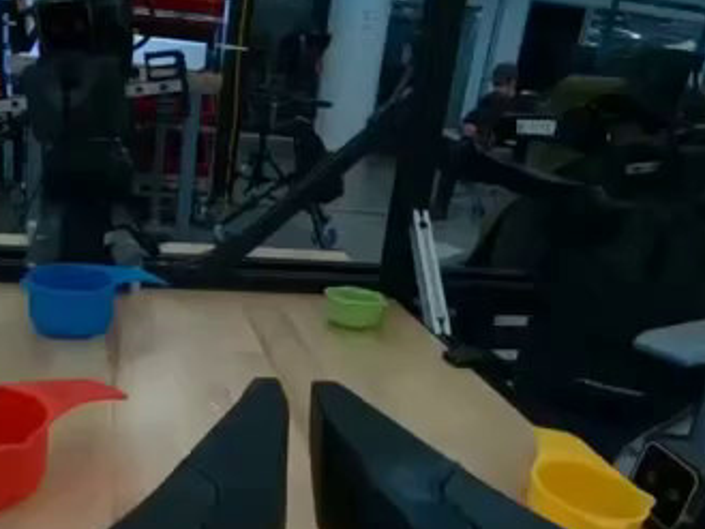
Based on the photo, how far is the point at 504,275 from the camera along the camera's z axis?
93.2cm

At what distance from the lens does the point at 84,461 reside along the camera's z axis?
0.418m

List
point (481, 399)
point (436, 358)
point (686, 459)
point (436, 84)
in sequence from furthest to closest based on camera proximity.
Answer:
point (436, 84) > point (436, 358) > point (481, 399) > point (686, 459)

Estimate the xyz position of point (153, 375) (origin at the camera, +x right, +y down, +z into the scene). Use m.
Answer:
(-0.163, 0.091, 0.547)

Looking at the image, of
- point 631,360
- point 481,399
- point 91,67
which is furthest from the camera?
point 631,360

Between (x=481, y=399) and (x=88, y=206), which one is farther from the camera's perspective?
(x=88, y=206)

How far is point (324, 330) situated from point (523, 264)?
14.33 inches

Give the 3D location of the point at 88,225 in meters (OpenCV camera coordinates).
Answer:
(-0.276, -0.041, 0.698)

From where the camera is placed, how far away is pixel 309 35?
4543 millimetres

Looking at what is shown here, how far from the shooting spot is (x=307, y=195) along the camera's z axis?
782mm

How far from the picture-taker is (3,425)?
1.293 ft

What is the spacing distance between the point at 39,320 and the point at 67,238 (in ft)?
0.467

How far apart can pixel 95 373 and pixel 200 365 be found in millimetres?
91

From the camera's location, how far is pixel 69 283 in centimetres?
61.5

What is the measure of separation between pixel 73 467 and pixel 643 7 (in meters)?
5.137

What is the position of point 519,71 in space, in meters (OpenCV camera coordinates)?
(1.055, -1.240, 4.755)

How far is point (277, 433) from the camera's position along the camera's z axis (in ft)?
0.272

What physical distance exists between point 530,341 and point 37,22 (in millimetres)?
690

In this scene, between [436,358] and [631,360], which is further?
[631,360]

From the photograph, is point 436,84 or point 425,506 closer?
point 425,506

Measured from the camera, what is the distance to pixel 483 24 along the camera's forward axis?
4727 mm

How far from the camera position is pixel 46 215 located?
0.702 metres

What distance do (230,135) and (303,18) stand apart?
1076mm
